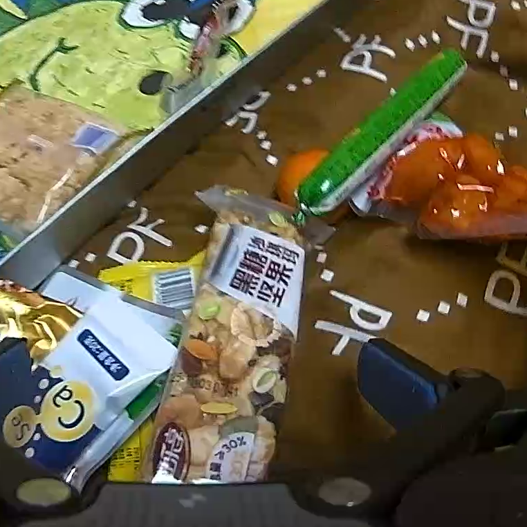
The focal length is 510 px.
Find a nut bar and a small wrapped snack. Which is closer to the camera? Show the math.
Nut bar: at (240, 335), depth ≈ 15.8 cm
Small wrapped snack: at (219, 16), depth ≈ 30.5 cm
Depths: 15.8 < 30.5
Closer: nut bar
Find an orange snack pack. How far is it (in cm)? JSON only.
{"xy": [496, 189], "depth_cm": 16.8}
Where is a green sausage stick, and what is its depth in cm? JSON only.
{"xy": [385, 127], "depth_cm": 20.2}
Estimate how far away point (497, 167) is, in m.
0.173
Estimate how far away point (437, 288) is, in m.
0.181
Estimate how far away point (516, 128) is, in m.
0.208
